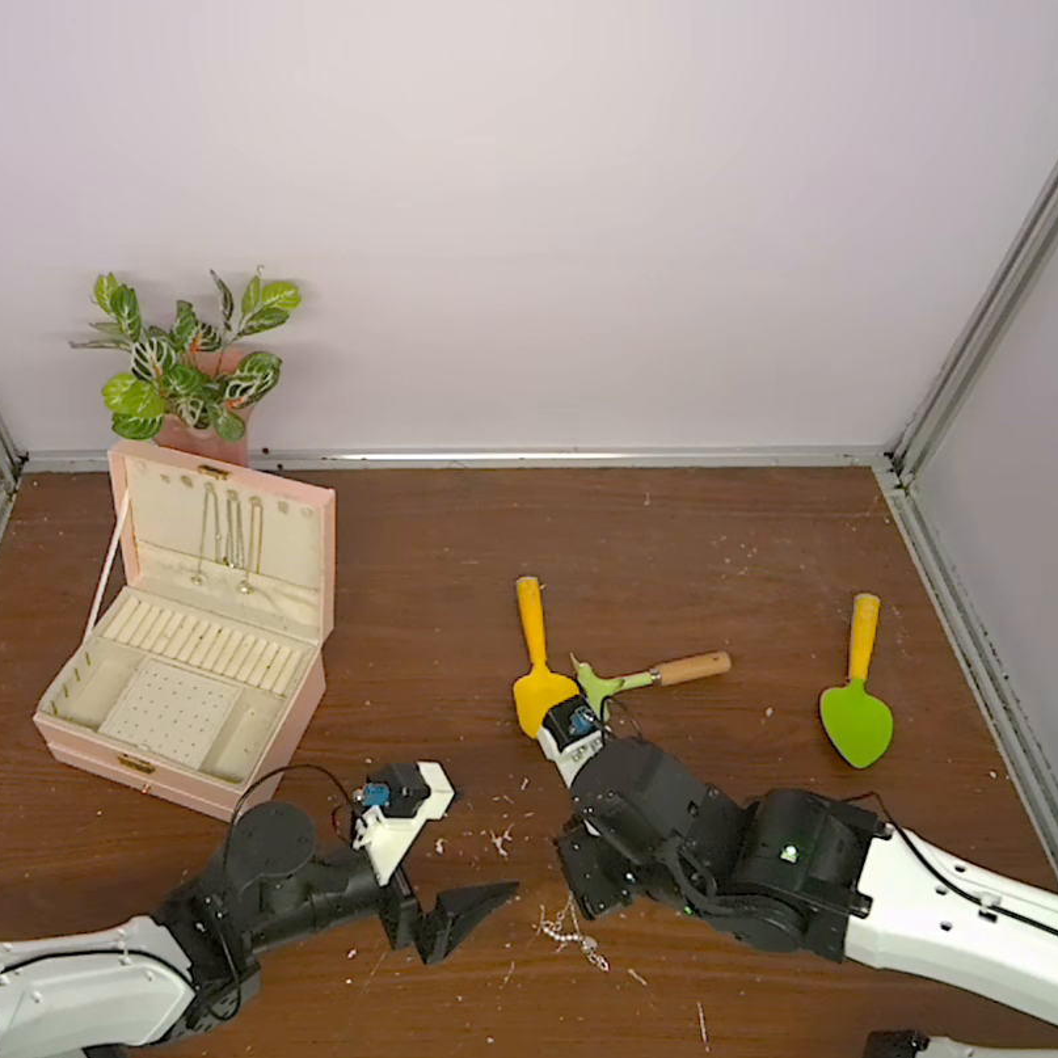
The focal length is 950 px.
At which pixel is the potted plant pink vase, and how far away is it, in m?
(189, 387), 0.906 m
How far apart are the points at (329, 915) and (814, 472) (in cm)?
88.2
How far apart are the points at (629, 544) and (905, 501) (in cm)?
38.9
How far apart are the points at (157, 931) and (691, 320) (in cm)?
87.2
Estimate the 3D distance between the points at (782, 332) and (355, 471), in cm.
54.2
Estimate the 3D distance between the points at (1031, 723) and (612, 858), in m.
0.671
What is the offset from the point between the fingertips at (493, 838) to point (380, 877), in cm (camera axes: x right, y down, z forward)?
-8.9, 1.1, -5.9
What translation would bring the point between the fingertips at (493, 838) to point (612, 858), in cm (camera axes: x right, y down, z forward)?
7.3, -1.8, -10.3
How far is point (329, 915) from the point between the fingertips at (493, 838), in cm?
14.8
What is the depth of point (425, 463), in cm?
123.8
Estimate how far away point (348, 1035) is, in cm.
80.8
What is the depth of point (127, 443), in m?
0.932
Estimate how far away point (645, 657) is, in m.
1.038
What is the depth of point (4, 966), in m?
0.505
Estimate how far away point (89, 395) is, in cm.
87.1
